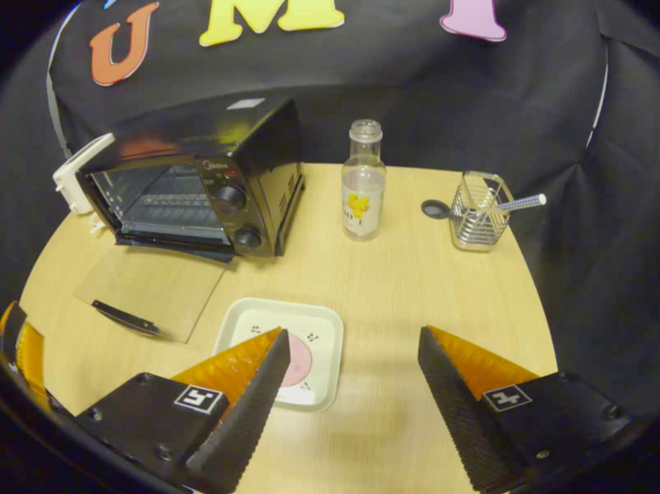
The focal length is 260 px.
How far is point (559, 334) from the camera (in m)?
0.599
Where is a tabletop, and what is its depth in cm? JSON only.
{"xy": [397, 291], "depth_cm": 34.3}
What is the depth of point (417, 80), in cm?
49.3
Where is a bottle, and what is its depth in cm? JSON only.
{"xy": [362, 189], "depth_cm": 34.1}
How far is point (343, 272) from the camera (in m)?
0.368
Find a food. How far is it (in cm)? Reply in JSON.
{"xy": [297, 364], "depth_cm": 26.4}
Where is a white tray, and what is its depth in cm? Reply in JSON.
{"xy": [315, 324], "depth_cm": 30.5}
